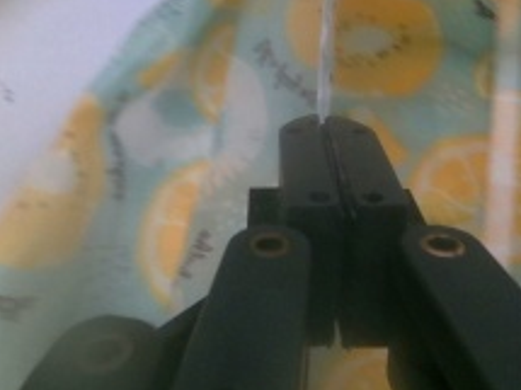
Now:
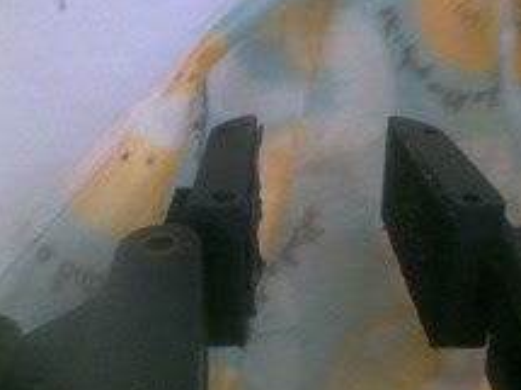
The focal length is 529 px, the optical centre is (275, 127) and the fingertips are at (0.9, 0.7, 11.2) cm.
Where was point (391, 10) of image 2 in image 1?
[264, 43]
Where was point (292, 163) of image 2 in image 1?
[198, 194]
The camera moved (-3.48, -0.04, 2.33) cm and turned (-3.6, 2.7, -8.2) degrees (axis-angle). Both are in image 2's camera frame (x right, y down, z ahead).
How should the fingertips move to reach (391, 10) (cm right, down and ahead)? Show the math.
Same point in image 1: (264, 43)
Lens distortion: small
With the camera's turn undone = (264, 43) rotated by (3.6, -2.7, 8.2) degrees = (253, 6)
Disparity in x = 253 - 391 = -138 px
Pixels from centre = 253 - 275 = -22 px
Depth = (focal length * move right - pixels from centre * move ahead) / disparity = (529 * (-3.48) - (-22) * 2.33) / (-138) = (-1840.92 - (-51.26)) / (-138) = -1789.66 / (-138) = 13.0 cm
Right of the camera = (x - centre x) * depth / focal length = (391 - 275) * 13.0 / 529 = 2.9 cm
Down from the camera = (y - centre y) * depth / focal length = (10 - 127) * 13.0 / 529 = -2.9 cm
Offset = (right, down, depth) - fingertips = (2.9, -2.9, 13.0) - (0.9, 0.7, 11.2) = (2.0, -3.6, 1.8) cm
Is that point where the fingertips would close? no
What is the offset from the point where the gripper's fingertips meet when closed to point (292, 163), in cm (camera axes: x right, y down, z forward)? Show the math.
Same point in image 1: (198, 194)
Lens distortion: small
With the camera's turn undone = (198, 194) rotated by (3.6, -2.7, 8.2) degrees = (166, 148)
Disparity in x = 166 - 292 = -126 px
Pixels from centre = 166 - 275 = -109 px
Depth = (focal length * move right - pixels from centre * move ahead) / disparity = (529 * (-3.48) - (-109) * 2.33) / (-126) = (-1840.92 - (-253.97)) / (-126) = -1586.95 / (-126) = 12.6 cm
Right of the camera = (x - centre x) * depth / focal length = (292 - 275) * 12.6 / 529 = 0.4 cm
Down from the camera = (y - centre y) * depth / focal length = (163 - 127) * 12.6 / 529 = 0.9 cm
Offset = (right, down, depth) - fingertips = (0.4, 0.9, 12.6) - (0.9, 0.7, 11.2) = (-0.5, 0.2, 1.4) cm
Is that point where the fingertips would close? maybe
